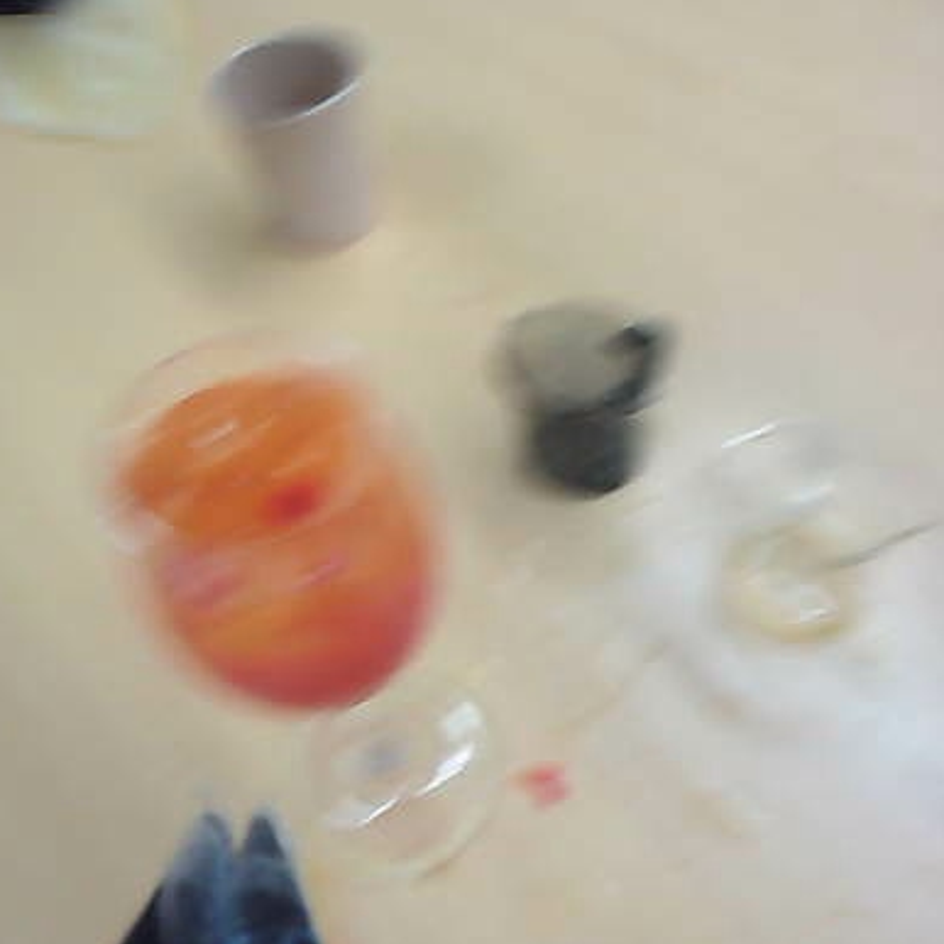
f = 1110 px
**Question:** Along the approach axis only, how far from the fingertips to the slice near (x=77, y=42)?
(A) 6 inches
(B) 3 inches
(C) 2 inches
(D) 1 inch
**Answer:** (A) 6 inches

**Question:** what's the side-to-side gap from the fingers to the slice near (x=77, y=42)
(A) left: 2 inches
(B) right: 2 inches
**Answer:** (A) left: 2 inches

